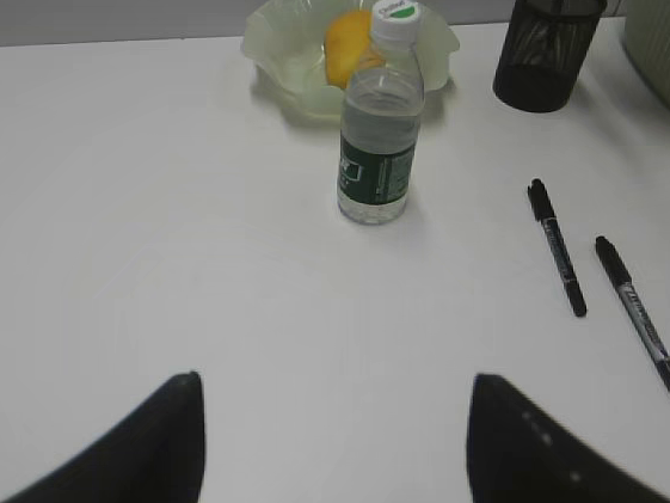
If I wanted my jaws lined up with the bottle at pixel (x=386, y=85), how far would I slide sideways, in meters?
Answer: 0.039 m to the right
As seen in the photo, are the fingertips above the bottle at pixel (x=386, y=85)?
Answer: no
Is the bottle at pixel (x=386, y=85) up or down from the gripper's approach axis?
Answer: up
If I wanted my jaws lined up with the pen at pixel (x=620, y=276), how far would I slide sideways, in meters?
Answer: 0.223 m to the right
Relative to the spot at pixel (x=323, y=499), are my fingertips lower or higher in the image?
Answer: higher
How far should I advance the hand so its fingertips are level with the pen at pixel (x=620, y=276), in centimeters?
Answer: 31.8 cm
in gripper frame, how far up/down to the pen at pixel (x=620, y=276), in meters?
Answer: 0.099 m down
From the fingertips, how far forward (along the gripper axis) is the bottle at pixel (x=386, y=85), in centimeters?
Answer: 31.6 cm
